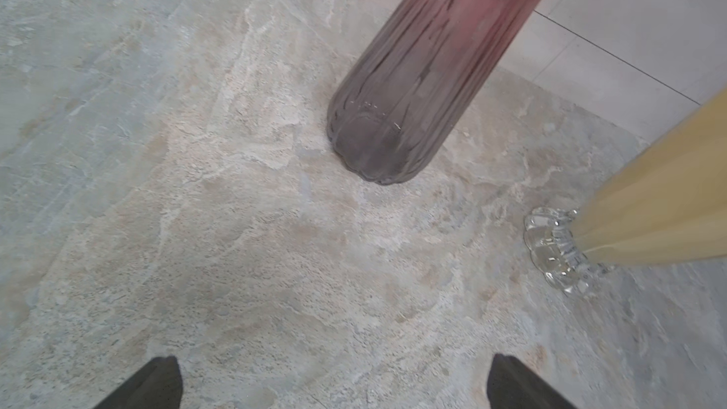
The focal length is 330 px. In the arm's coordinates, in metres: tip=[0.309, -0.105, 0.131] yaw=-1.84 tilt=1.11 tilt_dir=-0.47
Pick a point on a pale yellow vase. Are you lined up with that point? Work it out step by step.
Pale yellow vase: at (724, 175)
Where the gripper would land, going straight down: (258, 392)
Offset right in the image ≈ 0.245 m
Offset up in the image ≈ 0.104 m
Image right, in the arm's axes = (cos(yaw), sin(yaw)) = (cos(-1.84), sin(-1.84)) = (-0.266, -0.964)
Image up, in the arm's axes = (-sin(yaw), cos(yaw)) = (0.964, -0.266)
Move = offset right × image right + offset up × image up = 0.245 × (-0.266, -0.964) + 0.104 × (0.964, -0.266) = (0.035, -0.264) m
Goal = tip + move = (0.309, -0.105) + (0.035, -0.264) = (0.344, -0.369) m
Length of the move = √(0.035² + (-0.264)²) = 0.266 m
Lined up (within 0.02 m)? 0.266 ≥ 0.02, so no
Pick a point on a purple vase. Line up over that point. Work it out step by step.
Purple vase: at (440, 45)
Where the gripper would land, going straight down: (258, 392)
Offset right in the image ≈ 0.067 m
Offset up in the image ≈ 0.166 m
Image right, in the arm's axes = (cos(yaw), sin(yaw)) = (cos(-1.84), sin(-1.84)) = (-0.266, -0.964)
Image up, in the arm's axes = (-sin(yaw), cos(yaw)) = (0.964, -0.266)
Move = offset right × image right + offset up × image up = 0.067 × (-0.266, -0.964) + 0.166 × (0.964, -0.266) = (0.142, -0.109) m
Goal = tip + move = (0.309, -0.105) + (0.142, -0.109) = (0.451, -0.214) m
Length of the move = √(0.142² + (-0.109)²) = 0.179 m
Lined up before the move (within 0.02 m)? 0.179 ≥ 0.02, so no
